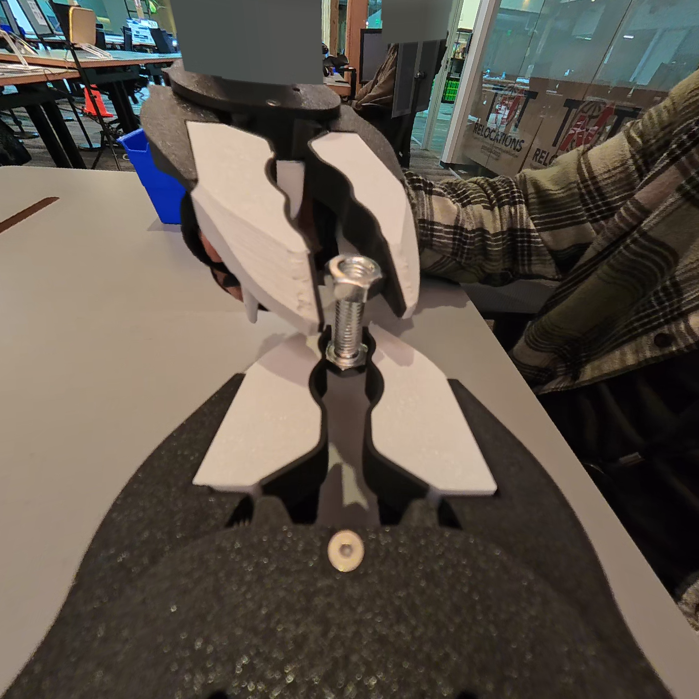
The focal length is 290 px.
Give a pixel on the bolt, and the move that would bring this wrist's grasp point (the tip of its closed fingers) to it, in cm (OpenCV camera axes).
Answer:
(346, 321), offset (0.0, 0.0, -4.2)

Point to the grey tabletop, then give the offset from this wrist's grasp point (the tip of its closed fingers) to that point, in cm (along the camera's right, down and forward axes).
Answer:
[94,302], offset (-25.5, -3.7, 15.1)

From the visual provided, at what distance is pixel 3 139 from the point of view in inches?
86.16

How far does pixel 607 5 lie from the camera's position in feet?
7.167

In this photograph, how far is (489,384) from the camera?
25.8cm

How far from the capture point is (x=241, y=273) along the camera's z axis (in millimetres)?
86

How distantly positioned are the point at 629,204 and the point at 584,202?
3.9 cm

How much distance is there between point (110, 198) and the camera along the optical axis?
1.587 feet

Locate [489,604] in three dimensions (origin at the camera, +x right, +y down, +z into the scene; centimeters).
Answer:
(2.1, 3.8, 4.4)

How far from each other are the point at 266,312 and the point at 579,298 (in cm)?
31.8

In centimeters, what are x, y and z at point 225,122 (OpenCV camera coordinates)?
(-5.1, -9.3, 12.0)

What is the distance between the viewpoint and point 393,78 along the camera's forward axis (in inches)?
57.84

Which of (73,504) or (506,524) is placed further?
(73,504)

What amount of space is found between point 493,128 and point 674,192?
3.832 metres

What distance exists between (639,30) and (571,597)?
360.0 centimetres

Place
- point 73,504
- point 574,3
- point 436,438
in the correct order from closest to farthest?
point 436,438
point 73,504
point 574,3

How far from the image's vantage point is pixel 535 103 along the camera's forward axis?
256.9cm

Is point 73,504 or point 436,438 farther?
point 73,504

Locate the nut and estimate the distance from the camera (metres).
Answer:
[353,272], 0.089 metres

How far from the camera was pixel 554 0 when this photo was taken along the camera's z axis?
2.516m
